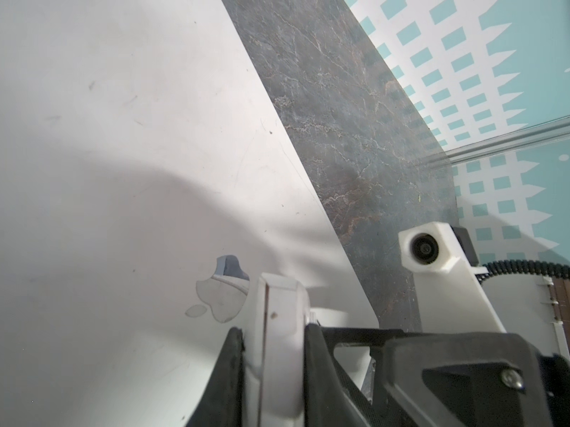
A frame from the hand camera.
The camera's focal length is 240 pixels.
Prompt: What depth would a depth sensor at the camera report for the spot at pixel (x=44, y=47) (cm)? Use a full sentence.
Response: The distance between the lens and the spot at pixel (x=44, y=47) is 8.7 cm.

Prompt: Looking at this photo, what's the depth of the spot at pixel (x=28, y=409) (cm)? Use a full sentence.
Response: The distance from the camera to the spot at pixel (x=28, y=409) is 8.0 cm.

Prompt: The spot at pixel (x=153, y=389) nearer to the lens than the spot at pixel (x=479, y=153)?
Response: yes

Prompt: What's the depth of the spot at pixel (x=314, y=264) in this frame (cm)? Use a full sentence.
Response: The distance from the camera to the spot at pixel (x=314, y=264) comes out to 18.8 cm.

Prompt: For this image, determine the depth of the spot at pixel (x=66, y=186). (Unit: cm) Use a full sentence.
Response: Relative to the camera, the spot at pixel (x=66, y=186) sits at a depth of 8.7 cm.

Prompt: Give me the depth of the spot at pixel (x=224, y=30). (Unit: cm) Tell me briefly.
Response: The depth of the spot at pixel (x=224, y=30) is 15.6 cm.

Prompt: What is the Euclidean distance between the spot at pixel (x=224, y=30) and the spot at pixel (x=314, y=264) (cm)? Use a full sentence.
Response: As the crow flies, the spot at pixel (x=224, y=30) to the spot at pixel (x=314, y=264) is 16.9 cm.

